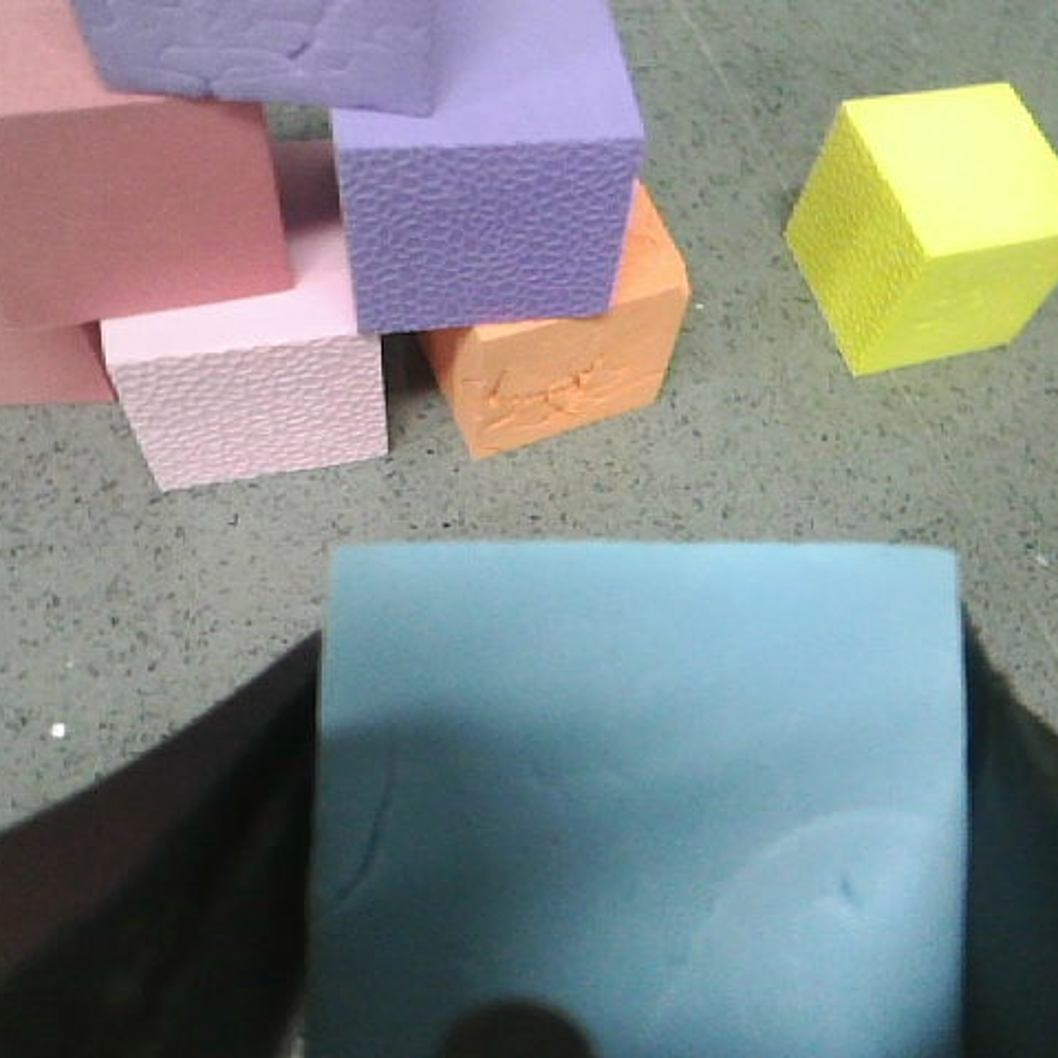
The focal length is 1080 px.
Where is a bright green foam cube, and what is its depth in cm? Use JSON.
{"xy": [937, 221], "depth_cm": 30.8}
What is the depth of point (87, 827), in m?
0.074
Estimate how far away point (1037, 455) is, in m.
0.350
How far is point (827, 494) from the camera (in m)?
0.328
